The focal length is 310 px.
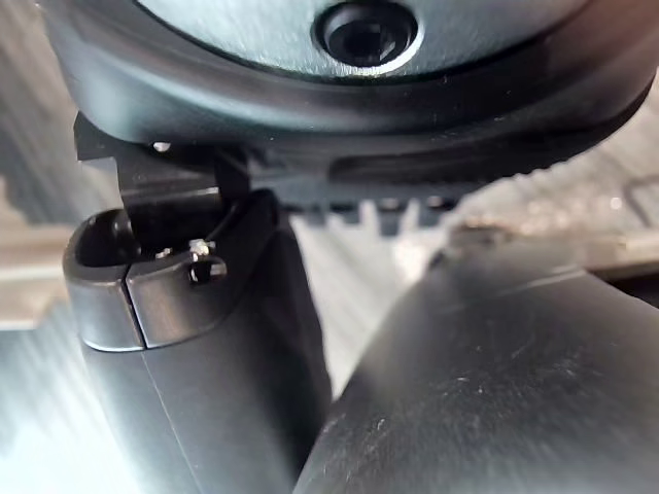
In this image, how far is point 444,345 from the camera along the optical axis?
76 mm

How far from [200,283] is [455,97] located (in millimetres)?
52

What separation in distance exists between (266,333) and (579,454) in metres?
0.05

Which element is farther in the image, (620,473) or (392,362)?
(392,362)

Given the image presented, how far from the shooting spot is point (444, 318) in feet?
0.29

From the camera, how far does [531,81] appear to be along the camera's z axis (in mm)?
50

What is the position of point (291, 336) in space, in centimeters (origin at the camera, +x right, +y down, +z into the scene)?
(-0.9, 1.8, 6.6)

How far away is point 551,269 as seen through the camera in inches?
3.53

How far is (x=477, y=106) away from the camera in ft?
0.17

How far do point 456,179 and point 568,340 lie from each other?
1.50 inches

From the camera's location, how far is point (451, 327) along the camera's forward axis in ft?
0.27

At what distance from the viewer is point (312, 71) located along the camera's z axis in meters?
0.05

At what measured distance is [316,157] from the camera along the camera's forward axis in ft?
0.20

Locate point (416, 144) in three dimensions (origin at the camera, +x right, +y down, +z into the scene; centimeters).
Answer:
(1.5, -2.0, 5.8)

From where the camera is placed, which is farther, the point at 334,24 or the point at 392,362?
the point at 392,362

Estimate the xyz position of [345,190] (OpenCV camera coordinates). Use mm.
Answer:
(2, -14, 72)

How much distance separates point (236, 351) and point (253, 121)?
40mm

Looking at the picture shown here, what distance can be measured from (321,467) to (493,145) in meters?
0.07

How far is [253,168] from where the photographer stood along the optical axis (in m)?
0.07

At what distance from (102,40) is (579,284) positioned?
0.10m
